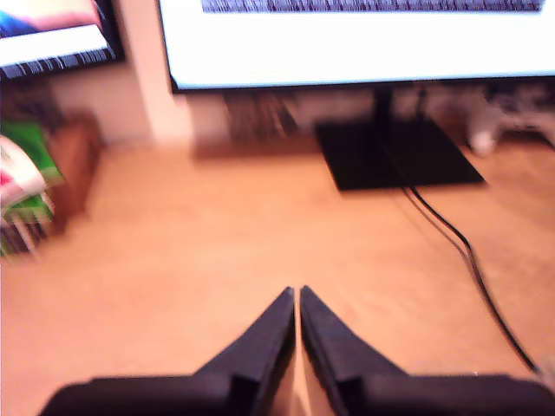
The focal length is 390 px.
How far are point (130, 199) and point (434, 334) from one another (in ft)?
1.124

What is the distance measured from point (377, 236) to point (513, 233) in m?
0.146

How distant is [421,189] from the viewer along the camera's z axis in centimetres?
47.6

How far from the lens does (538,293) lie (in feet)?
1.166

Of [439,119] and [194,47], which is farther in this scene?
[439,119]

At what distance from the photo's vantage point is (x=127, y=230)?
1.329 feet

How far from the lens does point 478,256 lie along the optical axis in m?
0.391

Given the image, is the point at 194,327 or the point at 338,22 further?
the point at 338,22

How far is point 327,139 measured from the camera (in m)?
0.554

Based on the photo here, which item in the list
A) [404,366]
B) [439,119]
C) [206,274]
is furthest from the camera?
[439,119]

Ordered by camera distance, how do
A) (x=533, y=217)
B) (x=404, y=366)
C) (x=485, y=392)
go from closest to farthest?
(x=485, y=392) < (x=404, y=366) < (x=533, y=217)

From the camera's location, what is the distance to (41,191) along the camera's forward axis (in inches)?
14.01

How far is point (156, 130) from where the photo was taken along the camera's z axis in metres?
0.543

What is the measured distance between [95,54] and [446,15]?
360 mm

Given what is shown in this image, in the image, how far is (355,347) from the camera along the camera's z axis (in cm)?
9.0

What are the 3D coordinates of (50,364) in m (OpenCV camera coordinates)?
(-0.173, 0.109, 0.288)

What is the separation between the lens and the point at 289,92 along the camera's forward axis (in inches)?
16.38

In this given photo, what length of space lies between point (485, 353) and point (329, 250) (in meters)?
0.158

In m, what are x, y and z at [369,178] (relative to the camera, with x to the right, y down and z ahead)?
(0.102, -0.046, 0.484)

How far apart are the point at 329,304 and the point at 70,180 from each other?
28.2 cm

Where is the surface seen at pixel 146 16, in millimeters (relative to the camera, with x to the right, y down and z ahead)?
(-161, -230, 454)

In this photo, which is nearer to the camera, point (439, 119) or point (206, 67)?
point (206, 67)

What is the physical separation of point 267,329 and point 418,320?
0.862 feet
